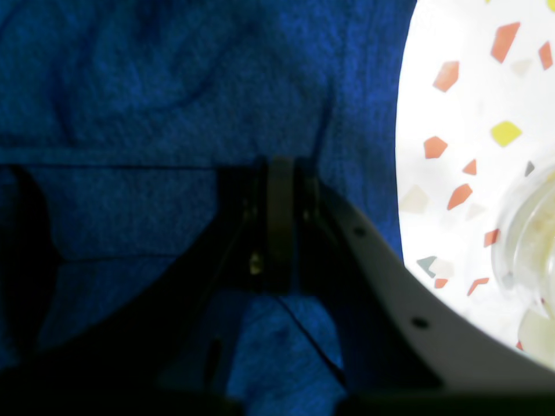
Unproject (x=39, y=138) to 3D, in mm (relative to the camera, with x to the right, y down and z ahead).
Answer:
(-66, -19, 90)

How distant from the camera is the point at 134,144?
0.093 m

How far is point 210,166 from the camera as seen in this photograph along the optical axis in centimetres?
9.8

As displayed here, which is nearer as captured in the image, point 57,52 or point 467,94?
point 57,52

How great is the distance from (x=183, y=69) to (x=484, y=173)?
0.380 ft

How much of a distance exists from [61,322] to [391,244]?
0.119m

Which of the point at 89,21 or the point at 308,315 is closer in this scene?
the point at 89,21

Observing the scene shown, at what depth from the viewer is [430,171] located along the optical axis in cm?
11.9

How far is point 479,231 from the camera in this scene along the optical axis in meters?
0.130

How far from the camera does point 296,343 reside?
0.118 m

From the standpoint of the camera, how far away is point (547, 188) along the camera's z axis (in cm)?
12.5

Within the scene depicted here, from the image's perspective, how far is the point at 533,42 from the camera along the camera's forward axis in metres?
0.110

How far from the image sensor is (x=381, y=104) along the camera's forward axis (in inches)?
4.18

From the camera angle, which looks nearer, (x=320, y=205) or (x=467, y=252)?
(x=320, y=205)

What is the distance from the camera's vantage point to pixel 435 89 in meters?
0.110

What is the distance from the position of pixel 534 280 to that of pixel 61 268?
0.177 meters

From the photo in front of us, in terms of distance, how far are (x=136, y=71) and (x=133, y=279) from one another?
0.063 m

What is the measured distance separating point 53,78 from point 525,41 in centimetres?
15.2

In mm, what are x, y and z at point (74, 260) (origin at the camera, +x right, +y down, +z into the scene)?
(-62, 16, 100)

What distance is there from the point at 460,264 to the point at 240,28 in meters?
0.125

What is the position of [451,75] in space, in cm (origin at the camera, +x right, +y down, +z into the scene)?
(6.1, -4.7, 10.9)
